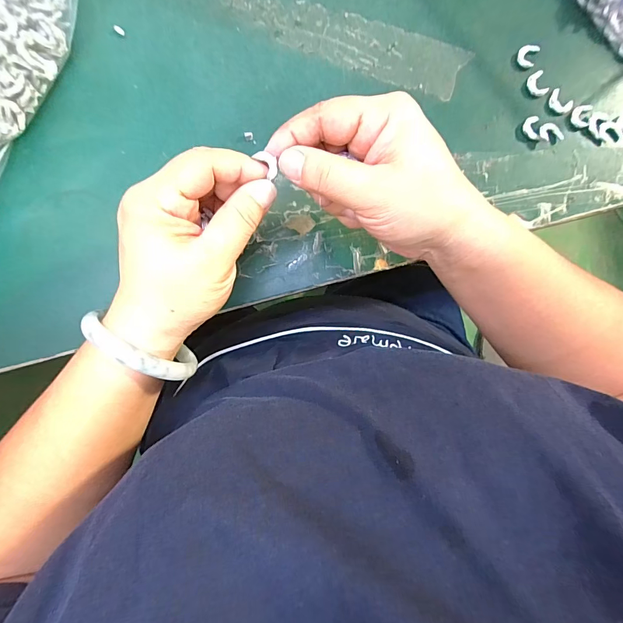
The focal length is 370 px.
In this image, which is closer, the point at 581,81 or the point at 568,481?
the point at 568,481

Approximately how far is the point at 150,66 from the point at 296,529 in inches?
12.50

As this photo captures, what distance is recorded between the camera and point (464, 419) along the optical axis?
16.3 cm

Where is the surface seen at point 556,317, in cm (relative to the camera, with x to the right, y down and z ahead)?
(15.0, 0.3, 22.6)

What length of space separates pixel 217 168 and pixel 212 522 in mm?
158

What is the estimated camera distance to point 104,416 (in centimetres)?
20.6

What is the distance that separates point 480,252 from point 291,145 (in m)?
0.117

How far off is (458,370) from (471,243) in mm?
69

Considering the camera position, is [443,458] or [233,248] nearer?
[443,458]

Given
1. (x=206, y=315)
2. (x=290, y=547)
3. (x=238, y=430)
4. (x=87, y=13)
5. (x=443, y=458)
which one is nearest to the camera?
(x=290, y=547)

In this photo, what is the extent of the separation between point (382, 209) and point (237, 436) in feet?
0.427

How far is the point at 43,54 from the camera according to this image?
252mm

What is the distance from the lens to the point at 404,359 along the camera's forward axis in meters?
0.210

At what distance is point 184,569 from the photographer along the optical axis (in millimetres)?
128

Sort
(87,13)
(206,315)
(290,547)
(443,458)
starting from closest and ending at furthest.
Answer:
(290,547) → (443,458) → (206,315) → (87,13)

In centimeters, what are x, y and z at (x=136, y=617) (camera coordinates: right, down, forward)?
(-5.6, 9.9, 11.9)

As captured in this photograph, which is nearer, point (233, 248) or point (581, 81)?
point (233, 248)

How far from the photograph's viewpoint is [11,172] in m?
0.265

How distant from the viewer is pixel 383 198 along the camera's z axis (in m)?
0.183

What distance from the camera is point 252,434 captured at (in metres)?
0.173

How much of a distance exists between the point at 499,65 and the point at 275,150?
21.7 cm

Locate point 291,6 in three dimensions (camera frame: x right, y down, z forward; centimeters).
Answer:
(-1.5, -23.1, 28.0)

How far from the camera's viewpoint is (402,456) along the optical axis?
0.503 feet
